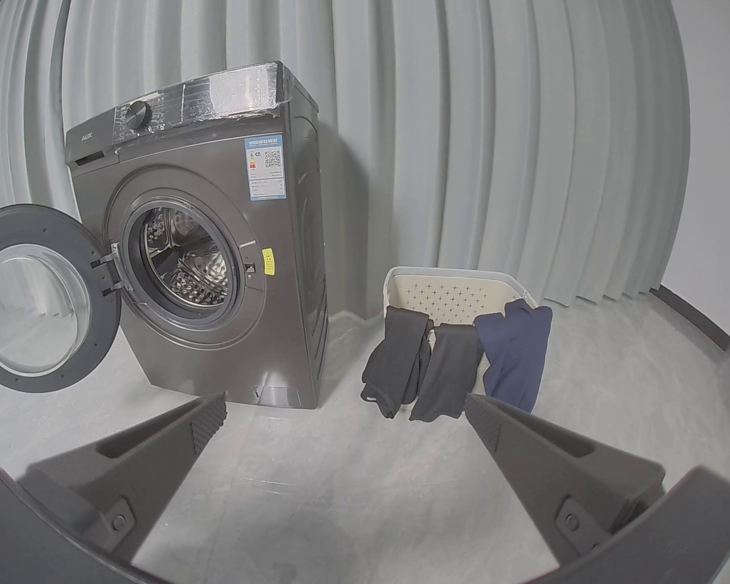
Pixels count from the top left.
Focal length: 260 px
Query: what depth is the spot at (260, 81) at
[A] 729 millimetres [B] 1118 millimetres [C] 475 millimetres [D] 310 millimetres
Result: [D] 310 millimetres
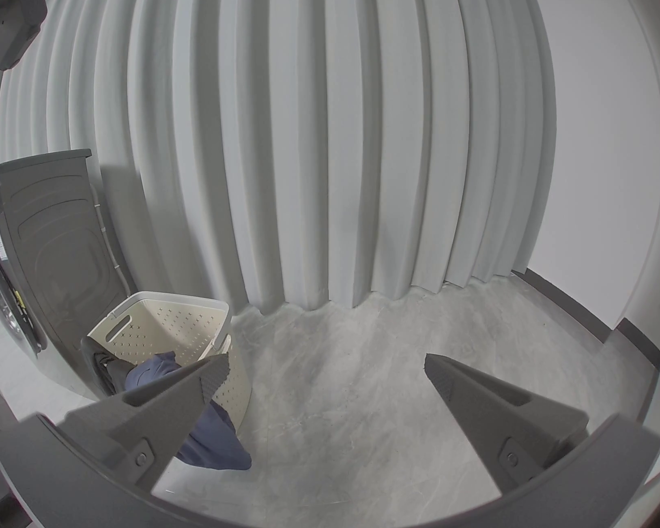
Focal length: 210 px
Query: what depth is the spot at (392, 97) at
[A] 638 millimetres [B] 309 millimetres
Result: [A] 638 millimetres
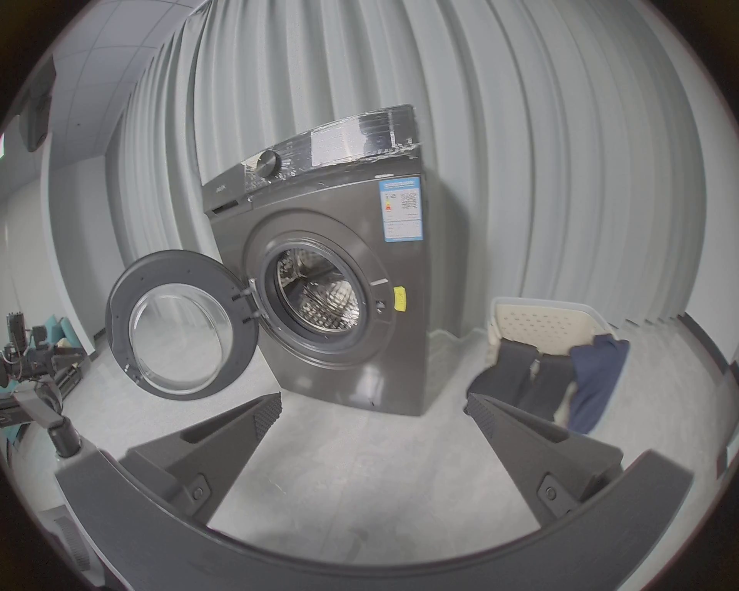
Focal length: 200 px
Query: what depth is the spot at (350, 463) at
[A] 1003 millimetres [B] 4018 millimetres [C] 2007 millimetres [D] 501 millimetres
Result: [D] 501 millimetres
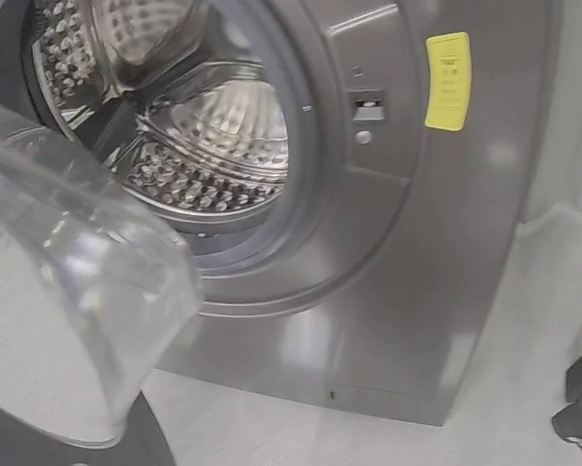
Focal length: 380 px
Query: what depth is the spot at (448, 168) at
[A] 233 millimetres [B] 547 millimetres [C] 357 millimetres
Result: [A] 233 millimetres
